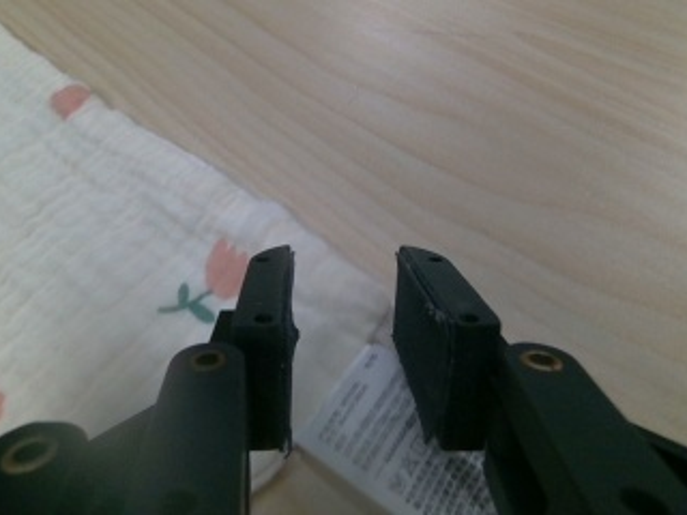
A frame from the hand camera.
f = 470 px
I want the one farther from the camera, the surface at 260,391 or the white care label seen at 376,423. Ranking the surface at 260,391 and the white care label seen at 376,423 by depth, the farther comes out as the white care label seen at 376,423.
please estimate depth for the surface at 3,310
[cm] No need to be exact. From the lens, the surface at 3,310 is about 13 centimeters away.
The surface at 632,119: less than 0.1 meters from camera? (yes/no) no
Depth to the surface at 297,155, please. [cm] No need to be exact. Looking through the camera, the surface at 297,155 is about 15 centimeters away.
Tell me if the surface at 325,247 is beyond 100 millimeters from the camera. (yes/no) yes
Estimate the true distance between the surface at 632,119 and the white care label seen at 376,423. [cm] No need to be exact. The actual distance between the surface at 632,119 and the white care label seen at 376,423 is close to 13 centimeters.
